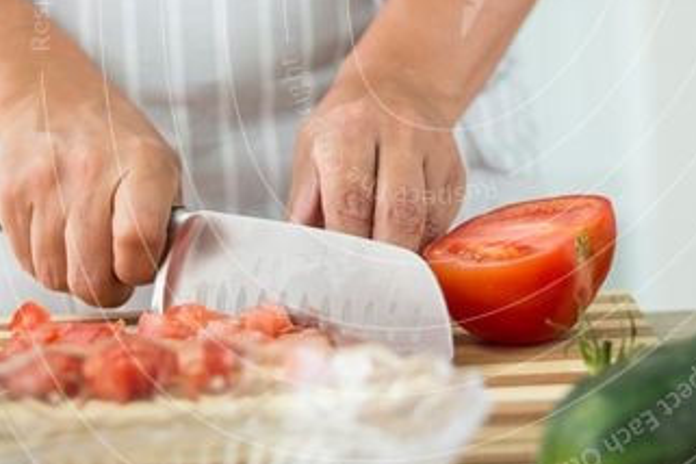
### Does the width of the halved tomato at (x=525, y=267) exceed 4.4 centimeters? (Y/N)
Y.

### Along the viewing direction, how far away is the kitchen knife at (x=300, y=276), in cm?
The image puts the kitchen knife at (x=300, y=276) at a depth of 91.9 centimeters.

